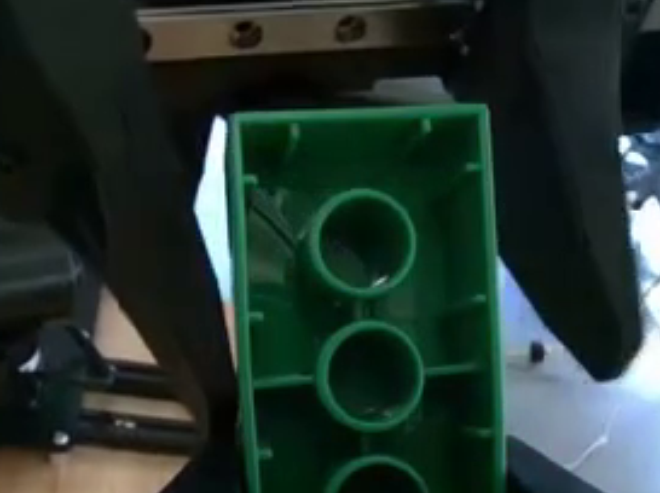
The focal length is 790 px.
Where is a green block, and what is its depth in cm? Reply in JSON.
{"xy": [368, 412], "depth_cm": 9.9}
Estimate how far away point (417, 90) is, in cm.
17.2
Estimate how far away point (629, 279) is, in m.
0.121
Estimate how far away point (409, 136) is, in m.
0.103
